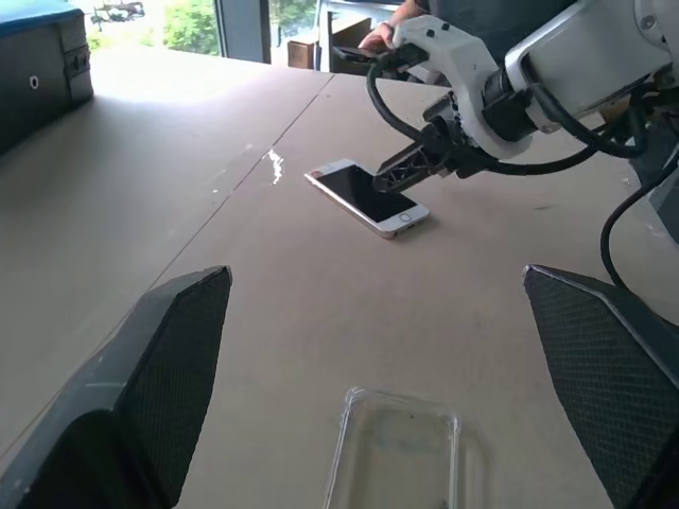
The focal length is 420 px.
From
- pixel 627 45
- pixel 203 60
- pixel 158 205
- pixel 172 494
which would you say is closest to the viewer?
pixel 172 494

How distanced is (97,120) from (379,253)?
1.239 ft

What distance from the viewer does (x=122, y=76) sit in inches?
23.04

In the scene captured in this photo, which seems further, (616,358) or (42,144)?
(42,144)

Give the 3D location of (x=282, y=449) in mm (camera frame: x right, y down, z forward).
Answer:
(-27, 94, 202)

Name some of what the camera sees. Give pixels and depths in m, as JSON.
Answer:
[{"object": "phone", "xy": [366, 196], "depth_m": 0.365}]

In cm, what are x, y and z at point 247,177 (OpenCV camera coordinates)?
(-8.4, -7.1, 38.4)

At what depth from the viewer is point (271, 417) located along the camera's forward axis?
0.214m

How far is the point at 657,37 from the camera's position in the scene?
0.636 feet

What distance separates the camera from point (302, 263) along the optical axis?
0.304 metres

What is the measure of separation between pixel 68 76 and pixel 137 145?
0.122 metres

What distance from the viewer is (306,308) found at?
0.272m

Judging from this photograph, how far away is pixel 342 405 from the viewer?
0.219 metres

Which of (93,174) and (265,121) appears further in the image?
(265,121)

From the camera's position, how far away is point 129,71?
60.2cm

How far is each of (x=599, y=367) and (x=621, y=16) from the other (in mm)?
203

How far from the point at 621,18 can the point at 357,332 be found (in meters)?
0.212

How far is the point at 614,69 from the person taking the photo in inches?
8.10
